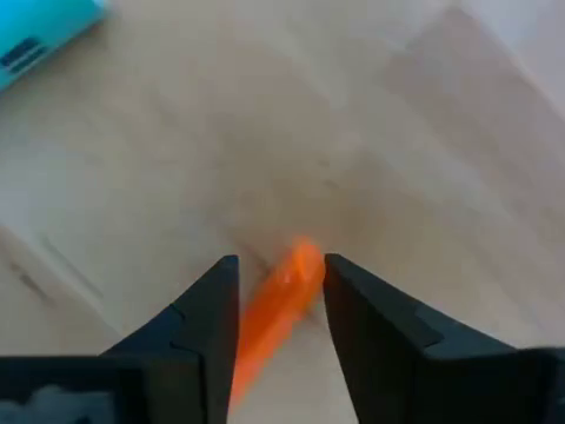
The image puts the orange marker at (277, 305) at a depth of 11 cm.
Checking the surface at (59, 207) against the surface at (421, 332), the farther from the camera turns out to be the surface at (59, 207).
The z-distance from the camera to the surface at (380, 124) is 10 cm.
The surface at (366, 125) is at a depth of 10 cm.
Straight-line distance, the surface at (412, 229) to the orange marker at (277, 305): 4 cm.
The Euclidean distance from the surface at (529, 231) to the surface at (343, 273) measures 6 cm.
